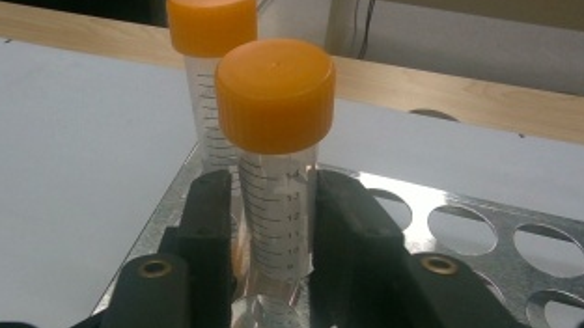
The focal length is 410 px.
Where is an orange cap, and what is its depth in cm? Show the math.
Location: (213, 19)
Edge pixels: (168, 22), (256, 22)
Span in pixels = 256 - 168 = 88 px
Actual span ~ 2.0 cm
Depth = focal length * actual span / span in pixels = 410 * 2.0 / 88 = 9.3 cm
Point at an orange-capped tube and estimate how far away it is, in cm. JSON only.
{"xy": [275, 73], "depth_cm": 6.1}
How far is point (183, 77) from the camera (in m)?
0.304
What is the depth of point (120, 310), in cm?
6.0
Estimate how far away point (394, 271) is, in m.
0.073
